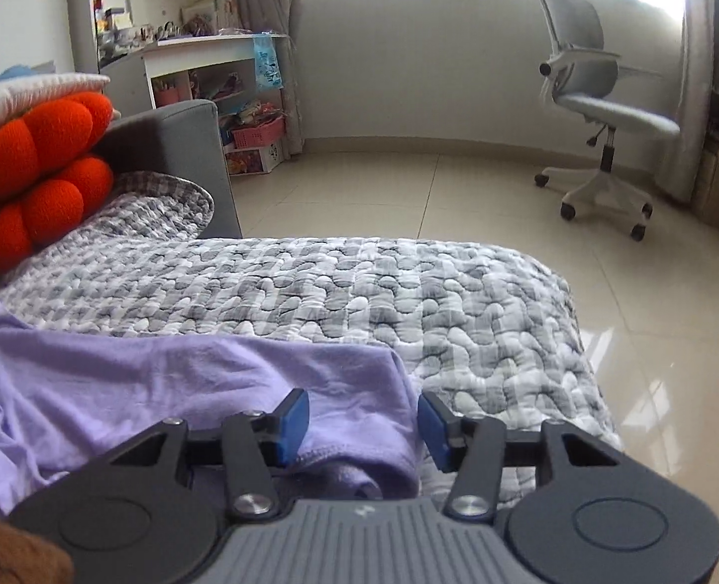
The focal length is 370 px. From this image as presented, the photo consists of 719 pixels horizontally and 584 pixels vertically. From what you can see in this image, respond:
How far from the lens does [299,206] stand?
56.35 inches

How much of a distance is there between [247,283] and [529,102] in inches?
73.79

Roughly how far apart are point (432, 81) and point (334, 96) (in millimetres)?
528

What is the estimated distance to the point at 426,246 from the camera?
0.32 m

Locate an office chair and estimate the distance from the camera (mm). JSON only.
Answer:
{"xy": [603, 118], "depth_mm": 986}

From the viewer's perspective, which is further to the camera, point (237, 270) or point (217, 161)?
point (217, 161)

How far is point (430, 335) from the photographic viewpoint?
0.726ft

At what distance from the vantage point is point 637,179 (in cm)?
152.9

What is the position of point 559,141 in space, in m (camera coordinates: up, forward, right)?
(0.805, 1.635, 1.045)

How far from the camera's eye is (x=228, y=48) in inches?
47.88

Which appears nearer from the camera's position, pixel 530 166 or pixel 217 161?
pixel 217 161

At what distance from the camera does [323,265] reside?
0.29 m

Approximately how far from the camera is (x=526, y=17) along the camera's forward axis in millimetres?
1306

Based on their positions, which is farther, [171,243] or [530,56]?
[530,56]

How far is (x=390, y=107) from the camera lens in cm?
178.4

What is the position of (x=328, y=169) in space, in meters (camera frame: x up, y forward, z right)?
(0.610, 1.773, -0.153)

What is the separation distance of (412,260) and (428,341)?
0.09 m

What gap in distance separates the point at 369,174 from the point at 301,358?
1596 mm
